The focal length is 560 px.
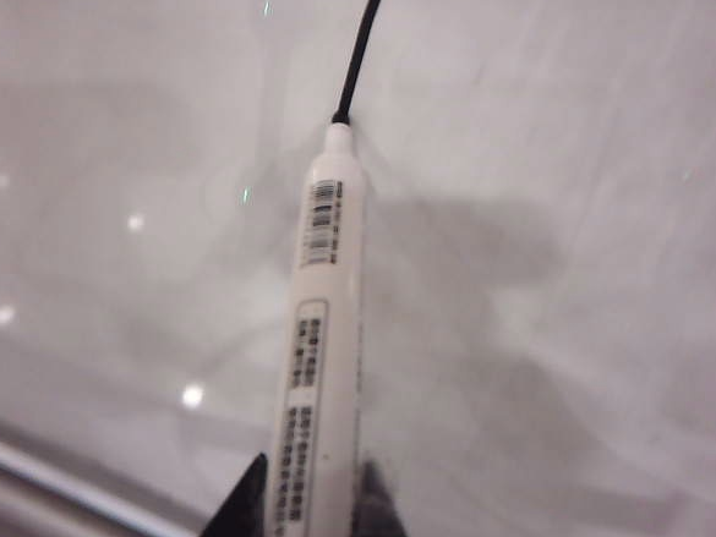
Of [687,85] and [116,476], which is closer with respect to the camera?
[687,85]

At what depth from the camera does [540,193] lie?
139mm

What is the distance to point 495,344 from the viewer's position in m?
0.167

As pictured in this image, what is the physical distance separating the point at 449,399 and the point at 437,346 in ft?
0.071

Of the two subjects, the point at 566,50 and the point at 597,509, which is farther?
the point at 597,509

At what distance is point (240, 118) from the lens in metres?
0.156

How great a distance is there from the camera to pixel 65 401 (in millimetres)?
260

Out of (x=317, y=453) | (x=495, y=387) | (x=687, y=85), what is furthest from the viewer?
(x=495, y=387)

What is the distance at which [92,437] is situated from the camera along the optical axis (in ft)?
0.881

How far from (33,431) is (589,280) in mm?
275

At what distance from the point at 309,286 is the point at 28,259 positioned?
15.8cm

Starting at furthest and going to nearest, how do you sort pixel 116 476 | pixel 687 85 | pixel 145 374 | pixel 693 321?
pixel 116 476 > pixel 145 374 > pixel 693 321 > pixel 687 85

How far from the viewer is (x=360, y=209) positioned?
0.128 meters

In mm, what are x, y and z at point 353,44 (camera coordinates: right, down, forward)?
(-1, -55, 136)

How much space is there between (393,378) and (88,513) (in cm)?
20.3

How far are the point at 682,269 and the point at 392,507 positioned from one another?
0.466ft

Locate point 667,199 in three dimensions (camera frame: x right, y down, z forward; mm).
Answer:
(72, -16, 131)

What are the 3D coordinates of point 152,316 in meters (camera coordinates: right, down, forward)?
(-0.077, 0.018, 0.210)

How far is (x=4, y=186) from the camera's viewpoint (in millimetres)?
201

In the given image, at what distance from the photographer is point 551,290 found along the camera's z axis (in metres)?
0.152

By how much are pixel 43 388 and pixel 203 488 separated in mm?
88

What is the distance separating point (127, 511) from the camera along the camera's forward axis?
0.277m

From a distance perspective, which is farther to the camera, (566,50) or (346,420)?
(566,50)
